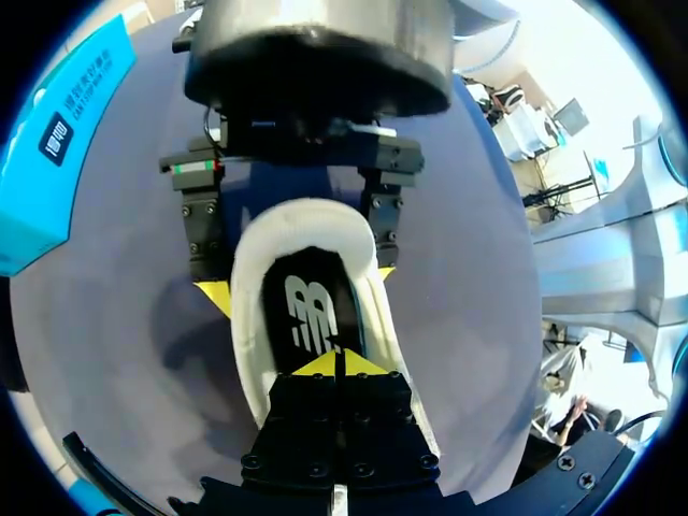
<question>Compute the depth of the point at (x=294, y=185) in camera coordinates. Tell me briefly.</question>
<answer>Measured from the camera, the point at (x=294, y=185) is 7.3 in away.</answer>
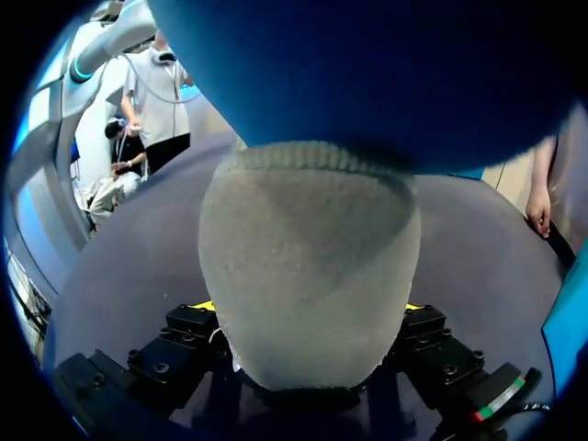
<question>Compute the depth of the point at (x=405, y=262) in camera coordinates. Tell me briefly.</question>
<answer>Measured from the camera, the point at (x=405, y=262) is 2.0 in away.</answer>
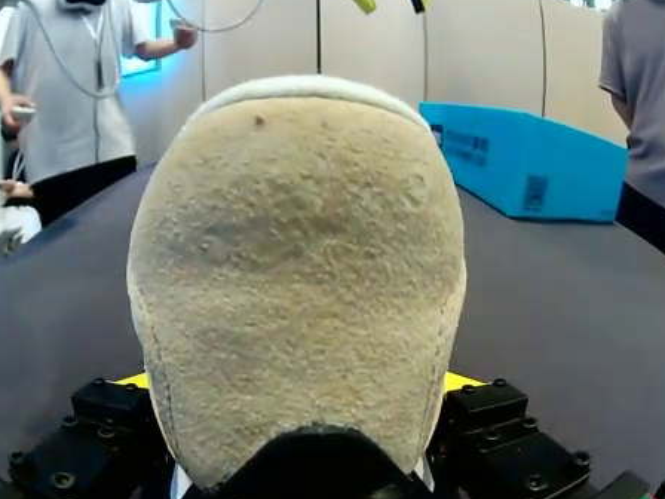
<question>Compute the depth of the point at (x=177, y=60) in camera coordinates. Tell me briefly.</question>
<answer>Measured from the camera, the point at (x=177, y=60) is 59.2 in away.</answer>
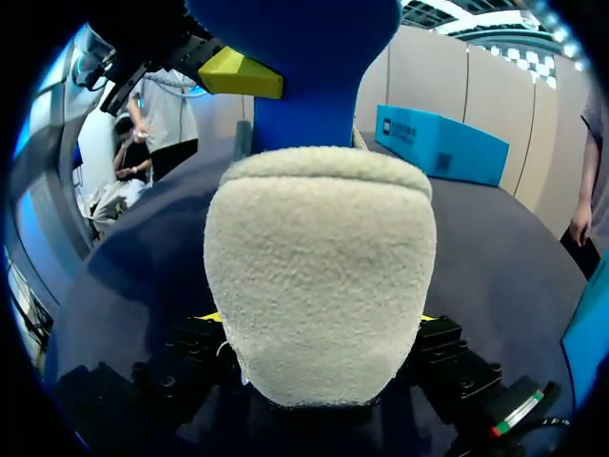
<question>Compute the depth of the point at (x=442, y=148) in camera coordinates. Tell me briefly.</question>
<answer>Measured from the camera, the point at (x=442, y=148) is 13.3 in away.</answer>
